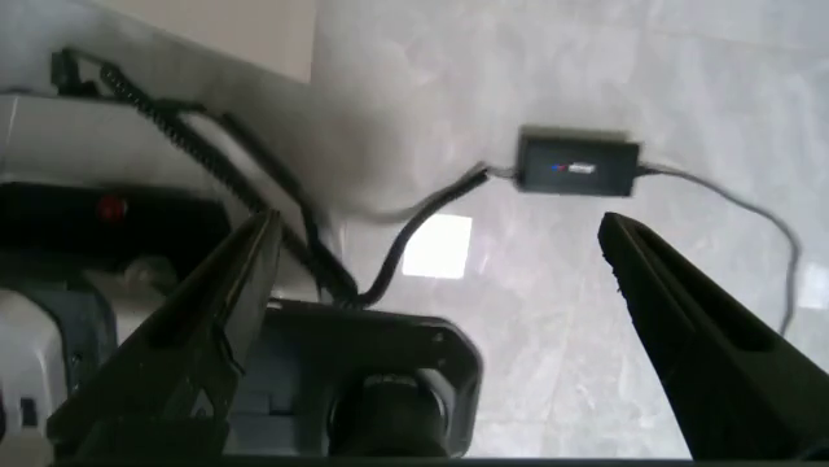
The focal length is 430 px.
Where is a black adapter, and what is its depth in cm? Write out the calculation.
Location: (567, 166)
Endpoints: (516, 162), (637, 171)
Size in pixels = √((637 - 516)² + (171 - 162)²) = 121 px
Actual size ≈ 22.4 cm
Distance = focal length · actual size / size in pixels = 430 · 22.4 / 121 = 79.6 cm
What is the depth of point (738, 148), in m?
0.808
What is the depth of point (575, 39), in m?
0.727
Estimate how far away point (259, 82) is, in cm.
71.1
